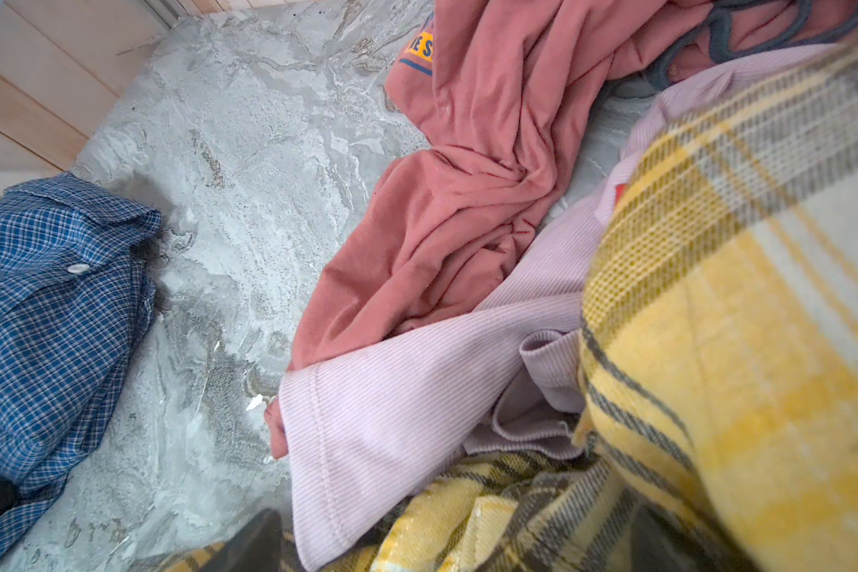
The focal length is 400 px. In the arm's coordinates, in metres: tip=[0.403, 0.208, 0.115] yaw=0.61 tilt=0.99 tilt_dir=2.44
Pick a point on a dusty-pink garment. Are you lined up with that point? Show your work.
Dusty-pink garment: at (499, 165)
Going straight down, the gripper lands at: (510, 526)
Offset right in the picture ≈ 0.003 m
Offset up in the picture ≈ 0.158 m
Picture right, in the arm's axes = (cos(yaw), sin(yaw)) = (cos(0.61), sin(0.61)) = (0.820, 0.573)
Picture up, in the arm's axes = (-sin(yaw), cos(yaw)) = (-0.573, 0.820)
Move = offset right × picture right + offset up × picture up = 0.003 × (0.820, 0.573) + 0.158 × (-0.573, 0.820) = (-0.088, 0.131) m
Target = tip + move = (0.403, 0.208) + (-0.088, 0.131) = (0.315, 0.339) m
Distance to move = √((-0.088)² + 0.131²) = 0.158 m
Lined up (within 0.02 m)? 0.158 ≥ 0.02, so no
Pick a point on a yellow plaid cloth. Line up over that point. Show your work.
Yellow plaid cloth: at (779, 384)
Going straight down, the gripper lands at: (510, 526)
Offset right in the picture ≈ 0.061 m
Offset up in the picture ≈ 0.018 m
Picture right, in the arm's axes = (cos(yaw), sin(yaw)) = (cos(0.61), sin(0.61)) = (0.820, 0.573)
Picture up, in the arm's axes = (-sin(yaw), cos(yaw)) = (-0.573, 0.820)
Move = offset right × picture right + offset up × picture up = 0.061 × (0.820, 0.573) + 0.018 × (-0.573, 0.820) = (0.040, 0.050) m
Target = tip + move = (0.403, 0.208) + (0.040, 0.050) = (0.443, 0.258) m
Distance to move = √(0.040² + 0.050²) = 0.064 m
Lined up to begin with (within 0.02 m)? 0.064 ≥ 0.02, so no
